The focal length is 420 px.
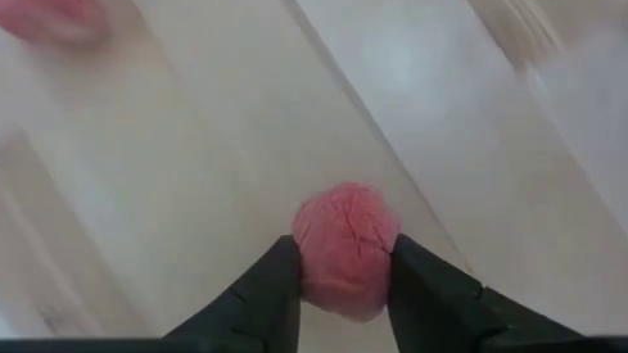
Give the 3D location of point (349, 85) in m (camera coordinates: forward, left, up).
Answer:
(0.131, -0.011, 0.029)

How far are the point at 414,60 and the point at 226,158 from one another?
6.6cm

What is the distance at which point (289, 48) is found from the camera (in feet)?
0.435

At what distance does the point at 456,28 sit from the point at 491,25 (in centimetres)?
1.1

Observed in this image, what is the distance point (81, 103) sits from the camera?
134 mm

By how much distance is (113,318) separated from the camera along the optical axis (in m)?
0.131

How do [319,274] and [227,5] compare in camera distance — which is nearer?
[319,274]

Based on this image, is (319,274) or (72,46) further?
(72,46)

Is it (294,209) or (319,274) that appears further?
(294,209)

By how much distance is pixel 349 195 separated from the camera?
0.108 meters

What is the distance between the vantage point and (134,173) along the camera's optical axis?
133 mm

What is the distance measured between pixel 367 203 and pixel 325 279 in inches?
0.87

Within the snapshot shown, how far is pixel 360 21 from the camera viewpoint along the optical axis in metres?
0.132

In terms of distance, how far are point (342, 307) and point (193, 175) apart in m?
0.064

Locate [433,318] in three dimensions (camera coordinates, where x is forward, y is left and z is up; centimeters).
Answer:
(7.3, -2.1, -2.5)

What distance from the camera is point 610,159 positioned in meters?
0.127

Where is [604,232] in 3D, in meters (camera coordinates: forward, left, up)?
(0.127, -0.087, -0.017)

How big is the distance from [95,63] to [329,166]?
8.4 centimetres

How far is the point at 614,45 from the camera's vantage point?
0.129m

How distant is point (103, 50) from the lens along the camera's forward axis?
0.135 meters

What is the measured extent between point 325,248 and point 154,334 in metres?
0.070
